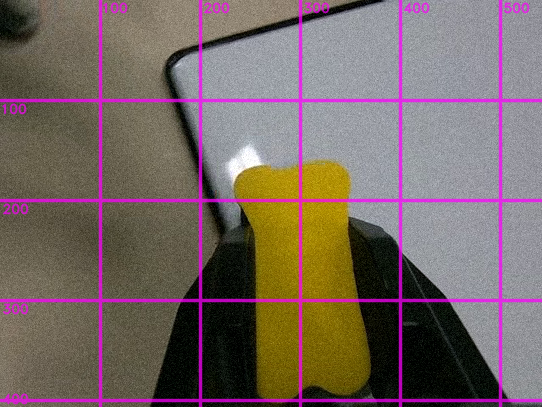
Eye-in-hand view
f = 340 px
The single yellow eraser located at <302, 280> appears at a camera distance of 84 millimeters.
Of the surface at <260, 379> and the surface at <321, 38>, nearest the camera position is the surface at <260, 379>.
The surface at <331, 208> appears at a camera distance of 95 millimeters.
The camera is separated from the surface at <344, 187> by 98 millimeters.
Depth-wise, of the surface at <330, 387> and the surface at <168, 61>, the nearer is the surface at <330, 387>.
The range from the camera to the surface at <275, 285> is 86 millimeters.
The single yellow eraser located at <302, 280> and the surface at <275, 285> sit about 7 millimeters from each other.
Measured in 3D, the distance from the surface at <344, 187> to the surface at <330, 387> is 52 millimeters.
